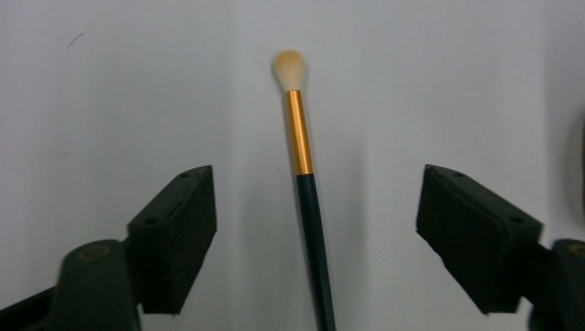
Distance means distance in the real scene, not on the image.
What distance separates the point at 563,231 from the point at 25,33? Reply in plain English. Straight line: 10.2 inches.
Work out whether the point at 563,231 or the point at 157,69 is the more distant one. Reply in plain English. The point at 563,231, it's more distant.
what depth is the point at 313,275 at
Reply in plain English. 4.9 inches.
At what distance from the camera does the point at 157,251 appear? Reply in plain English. I'd say 2.4 inches.
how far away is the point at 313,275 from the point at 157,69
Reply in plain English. Close to 4.1 inches.
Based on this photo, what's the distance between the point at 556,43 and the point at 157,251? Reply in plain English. I'd say 8.4 inches.
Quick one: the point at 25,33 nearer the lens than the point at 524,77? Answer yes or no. Yes
